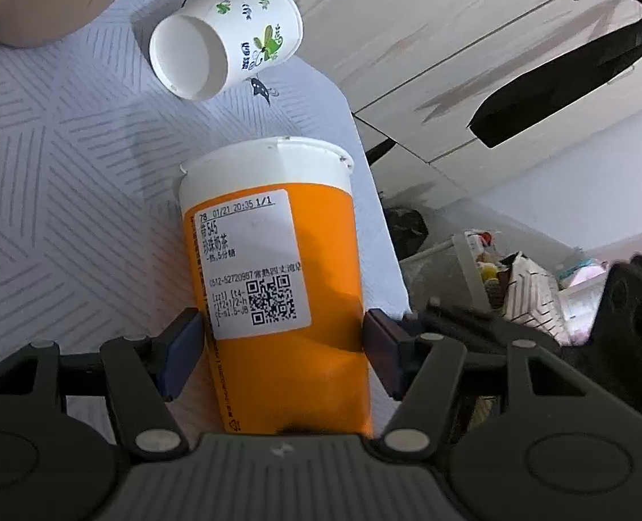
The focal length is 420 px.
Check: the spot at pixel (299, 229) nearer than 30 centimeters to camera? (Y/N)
Y.
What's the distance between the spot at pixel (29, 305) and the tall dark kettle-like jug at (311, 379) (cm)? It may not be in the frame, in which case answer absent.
absent
